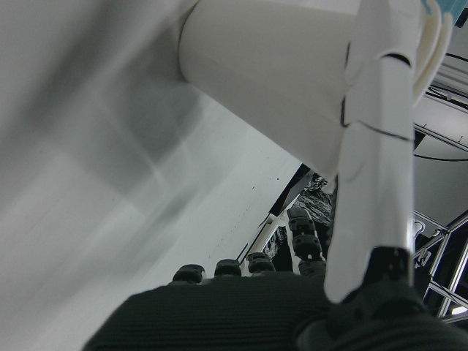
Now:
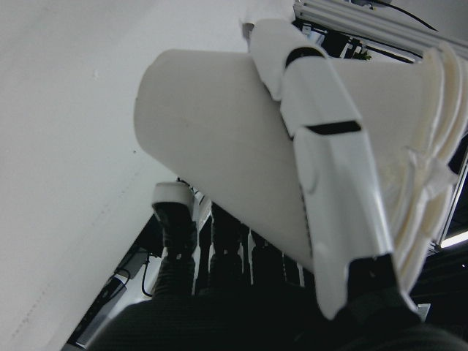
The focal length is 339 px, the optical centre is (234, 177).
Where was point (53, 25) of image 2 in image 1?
hidden
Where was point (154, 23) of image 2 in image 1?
hidden
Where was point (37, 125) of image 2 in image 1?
[219, 183]
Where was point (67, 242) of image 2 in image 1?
hidden
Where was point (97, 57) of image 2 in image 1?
hidden
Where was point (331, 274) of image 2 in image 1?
moved
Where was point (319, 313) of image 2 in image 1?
on the gripper
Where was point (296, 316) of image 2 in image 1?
on the gripper
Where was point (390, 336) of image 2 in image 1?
on the gripper
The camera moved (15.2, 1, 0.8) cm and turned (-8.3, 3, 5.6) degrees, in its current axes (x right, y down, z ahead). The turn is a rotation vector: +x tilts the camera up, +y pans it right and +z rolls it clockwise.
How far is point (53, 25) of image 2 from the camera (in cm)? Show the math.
Match in image 1: hidden, so can't triangulate
Depth ≈ 28.7 cm
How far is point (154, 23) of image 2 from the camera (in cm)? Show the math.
Match in image 1: hidden, so can't triangulate
Depth ≈ 40.7 cm
